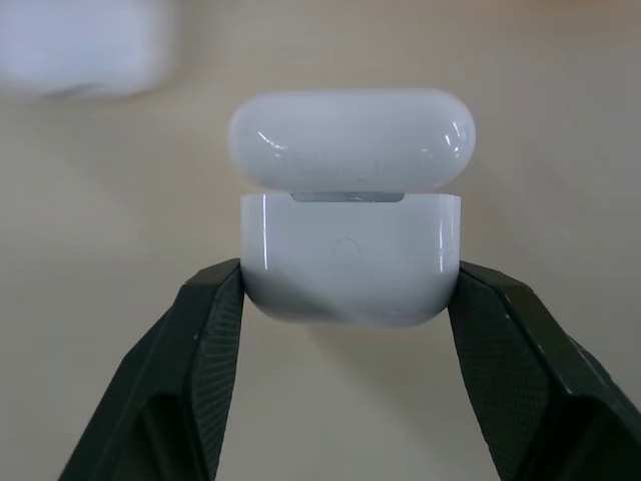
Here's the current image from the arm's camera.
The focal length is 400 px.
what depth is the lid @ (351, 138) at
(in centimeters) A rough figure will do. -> I'd estimate 8 centimeters.
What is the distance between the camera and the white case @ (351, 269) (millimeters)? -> It's roughly 85 millimeters from the lens.
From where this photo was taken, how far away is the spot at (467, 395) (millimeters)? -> Estimated at 86 millimeters.
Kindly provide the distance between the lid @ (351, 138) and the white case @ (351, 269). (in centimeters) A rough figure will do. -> ~3 centimeters
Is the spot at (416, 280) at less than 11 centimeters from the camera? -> yes
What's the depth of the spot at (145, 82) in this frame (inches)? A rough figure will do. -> Estimated at 5 inches.
